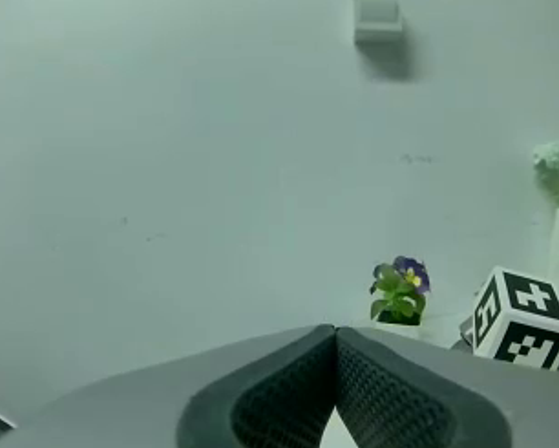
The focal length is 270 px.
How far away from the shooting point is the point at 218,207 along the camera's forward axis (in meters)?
0.526

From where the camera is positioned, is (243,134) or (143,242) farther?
(143,242)

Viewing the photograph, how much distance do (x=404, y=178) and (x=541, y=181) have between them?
312mm

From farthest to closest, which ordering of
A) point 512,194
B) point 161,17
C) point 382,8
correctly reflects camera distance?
point 161,17 → point 512,194 → point 382,8

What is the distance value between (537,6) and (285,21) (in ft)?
1.932

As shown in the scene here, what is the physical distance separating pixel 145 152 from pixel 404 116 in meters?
0.512

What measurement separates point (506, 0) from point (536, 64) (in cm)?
16.2

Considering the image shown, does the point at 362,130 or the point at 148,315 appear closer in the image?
the point at 362,130

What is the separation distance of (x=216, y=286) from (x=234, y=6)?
0.561m

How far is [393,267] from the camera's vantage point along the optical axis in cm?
40.4

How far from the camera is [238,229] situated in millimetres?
525

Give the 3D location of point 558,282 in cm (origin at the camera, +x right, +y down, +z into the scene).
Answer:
(52.5, 13.3, 37.0)

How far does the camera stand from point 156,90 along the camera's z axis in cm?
51.5

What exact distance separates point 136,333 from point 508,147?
0.893 m

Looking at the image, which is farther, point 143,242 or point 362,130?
point 143,242

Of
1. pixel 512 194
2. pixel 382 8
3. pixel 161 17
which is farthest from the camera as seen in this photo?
pixel 161 17

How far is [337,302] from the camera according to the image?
0.515 metres

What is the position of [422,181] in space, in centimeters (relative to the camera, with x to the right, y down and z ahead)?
(26.0, -7.4, 45.5)

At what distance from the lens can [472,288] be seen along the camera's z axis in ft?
1.527

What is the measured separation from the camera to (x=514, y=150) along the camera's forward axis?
16.16 inches

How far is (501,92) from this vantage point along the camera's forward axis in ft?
1.300

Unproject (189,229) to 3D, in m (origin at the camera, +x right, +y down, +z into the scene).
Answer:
(-0.177, 0.012, 0.543)

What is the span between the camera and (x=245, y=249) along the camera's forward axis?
52.9 centimetres
